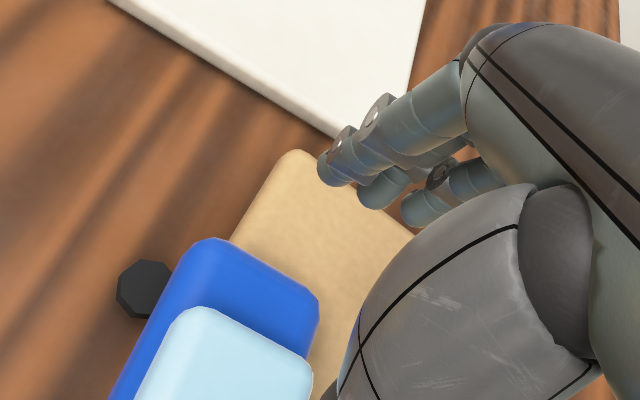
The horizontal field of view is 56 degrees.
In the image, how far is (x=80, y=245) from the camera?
0.937 feet

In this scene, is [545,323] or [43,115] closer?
[545,323]

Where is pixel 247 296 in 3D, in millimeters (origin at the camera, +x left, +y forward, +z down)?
(31, 251, 41)

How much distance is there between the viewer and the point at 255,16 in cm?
38.8

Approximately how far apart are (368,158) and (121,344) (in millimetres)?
155

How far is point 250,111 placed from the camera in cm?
37.6

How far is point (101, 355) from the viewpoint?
0.27m

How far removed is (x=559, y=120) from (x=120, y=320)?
0.782 feet

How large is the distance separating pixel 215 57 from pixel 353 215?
129mm

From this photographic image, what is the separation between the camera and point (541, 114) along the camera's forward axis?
9.9cm

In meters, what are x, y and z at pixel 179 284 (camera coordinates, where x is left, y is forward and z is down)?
(0.058, 0.244, 0.035)

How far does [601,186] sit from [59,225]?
0.26 m

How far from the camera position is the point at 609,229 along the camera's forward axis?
7.6cm

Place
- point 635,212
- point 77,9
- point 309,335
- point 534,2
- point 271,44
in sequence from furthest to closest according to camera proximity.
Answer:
point 534,2 → point 271,44 → point 77,9 → point 309,335 → point 635,212

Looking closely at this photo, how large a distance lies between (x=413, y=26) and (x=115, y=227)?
0.29 metres

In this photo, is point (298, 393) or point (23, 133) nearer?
point (298, 393)

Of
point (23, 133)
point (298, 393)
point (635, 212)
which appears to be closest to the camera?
point (635, 212)

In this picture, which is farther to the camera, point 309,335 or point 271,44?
point 271,44

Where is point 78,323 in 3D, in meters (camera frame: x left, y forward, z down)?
(0.110, 0.270, 0.056)

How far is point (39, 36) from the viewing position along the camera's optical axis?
1.052 feet

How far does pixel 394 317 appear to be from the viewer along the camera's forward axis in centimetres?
9.7

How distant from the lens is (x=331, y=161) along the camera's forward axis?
0.22 m

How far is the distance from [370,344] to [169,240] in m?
0.23
